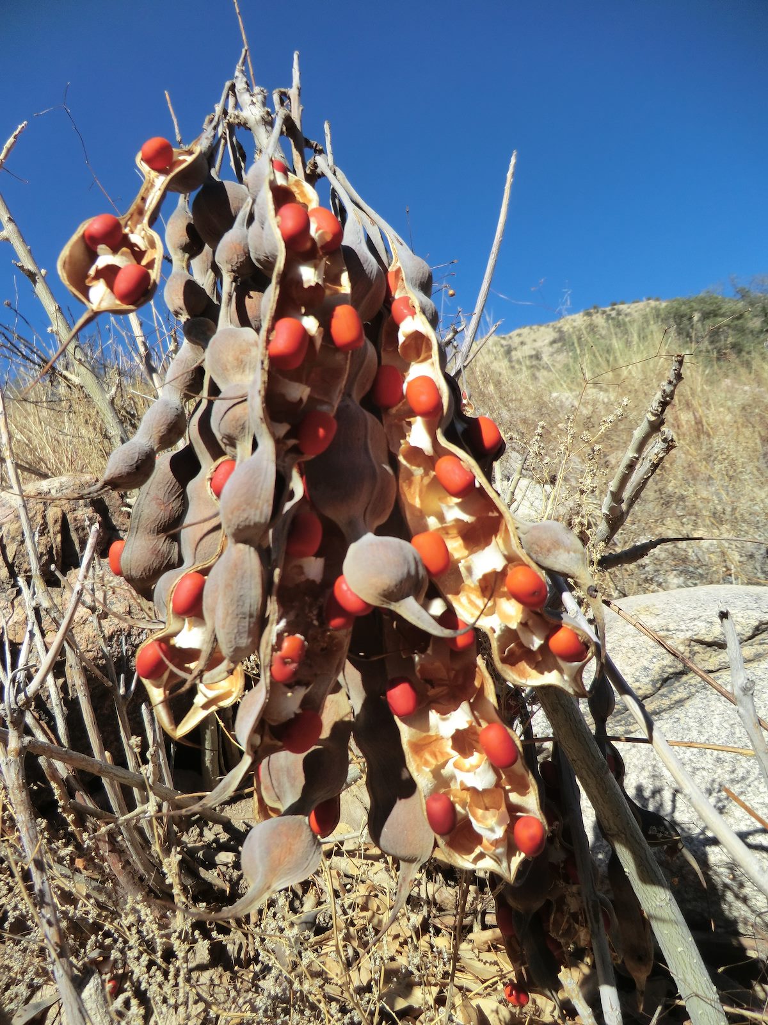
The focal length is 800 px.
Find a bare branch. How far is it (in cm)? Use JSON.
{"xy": [489, 268], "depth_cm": 38.3}
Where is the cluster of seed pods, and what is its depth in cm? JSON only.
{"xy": [324, 526], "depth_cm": 24.1}
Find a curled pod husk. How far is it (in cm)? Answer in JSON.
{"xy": [464, 507], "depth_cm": 25.5}
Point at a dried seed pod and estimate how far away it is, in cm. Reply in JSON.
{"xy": [157, 522], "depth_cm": 25.1}
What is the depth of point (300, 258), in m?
0.225
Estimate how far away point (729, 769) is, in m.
0.511
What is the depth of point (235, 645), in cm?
19.6
